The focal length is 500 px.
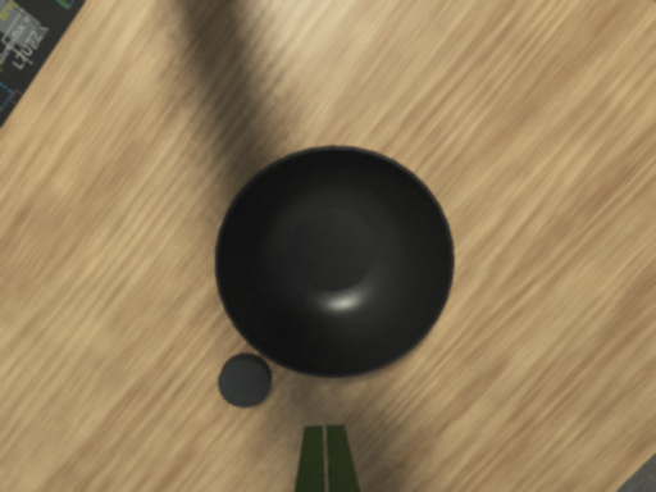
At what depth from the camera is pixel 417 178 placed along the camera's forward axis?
384 mm

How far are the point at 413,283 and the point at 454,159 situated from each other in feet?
0.38

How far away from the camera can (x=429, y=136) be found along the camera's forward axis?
441 millimetres

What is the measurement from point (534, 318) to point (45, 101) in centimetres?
48.1

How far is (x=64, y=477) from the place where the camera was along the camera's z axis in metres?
0.50

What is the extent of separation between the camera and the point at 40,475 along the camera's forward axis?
1.649 feet

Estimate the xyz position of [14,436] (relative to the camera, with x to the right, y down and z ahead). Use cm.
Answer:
(-30.7, 18.6, 49.2)

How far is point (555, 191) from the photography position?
17.91 inches

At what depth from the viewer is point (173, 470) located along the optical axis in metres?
0.51

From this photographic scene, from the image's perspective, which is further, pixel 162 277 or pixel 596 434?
pixel 596 434

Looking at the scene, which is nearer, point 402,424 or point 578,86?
point 578,86

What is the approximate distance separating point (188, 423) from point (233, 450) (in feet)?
0.17

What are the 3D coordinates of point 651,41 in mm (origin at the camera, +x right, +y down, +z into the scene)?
(276, -175, 429)

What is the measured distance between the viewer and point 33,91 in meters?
0.42

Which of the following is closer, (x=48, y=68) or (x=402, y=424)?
(x=48, y=68)

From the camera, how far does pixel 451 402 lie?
498 mm

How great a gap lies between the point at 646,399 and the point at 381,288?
0.30m

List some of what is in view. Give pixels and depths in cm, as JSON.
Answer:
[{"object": "bowl", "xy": [335, 262], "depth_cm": 45.9}, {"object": "cap", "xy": [245, 379], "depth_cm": 46.8}]
